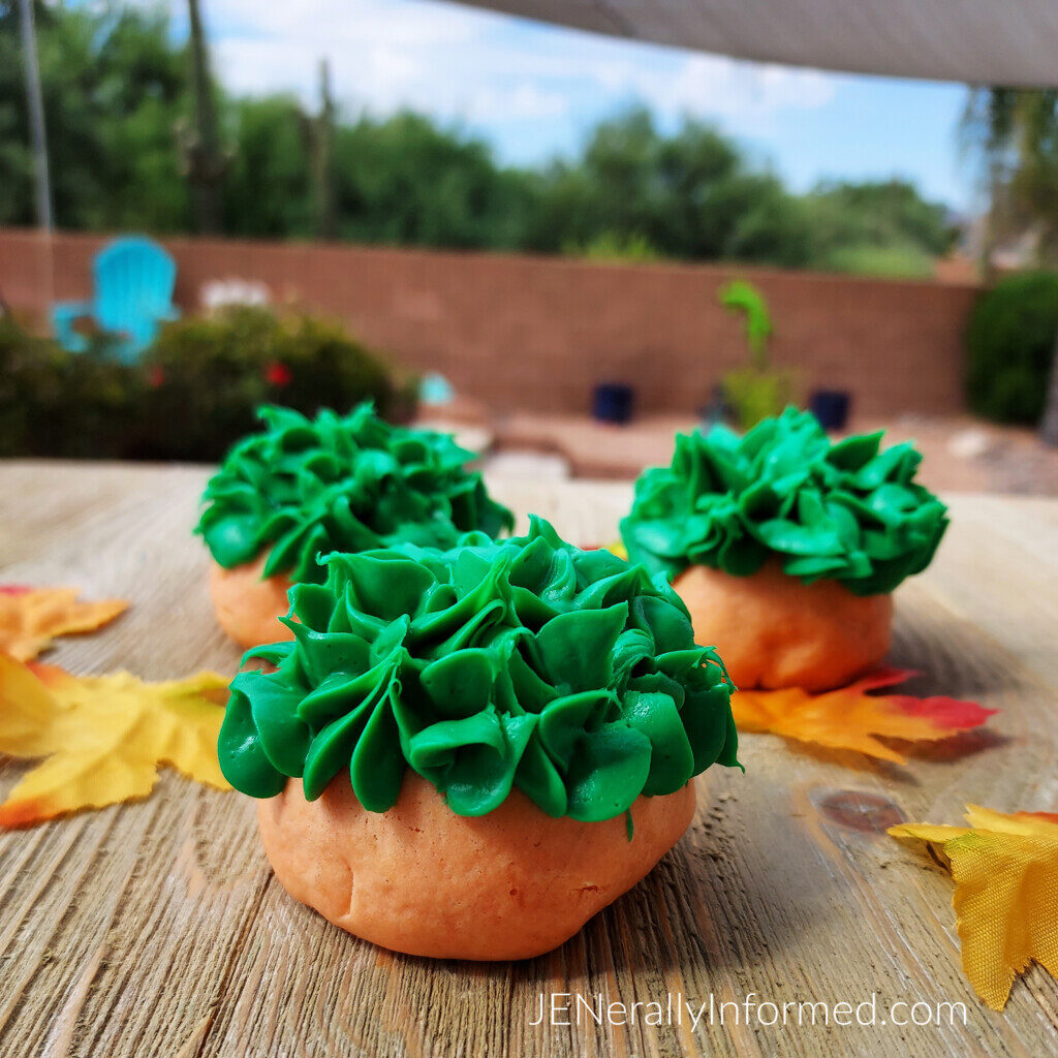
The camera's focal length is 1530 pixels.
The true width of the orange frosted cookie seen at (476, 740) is 7 centimetres.
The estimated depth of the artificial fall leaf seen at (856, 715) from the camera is 26 centimetres.
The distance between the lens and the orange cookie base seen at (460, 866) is 20 centimetres.
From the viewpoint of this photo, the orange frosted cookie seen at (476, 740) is 19 centimetres away.
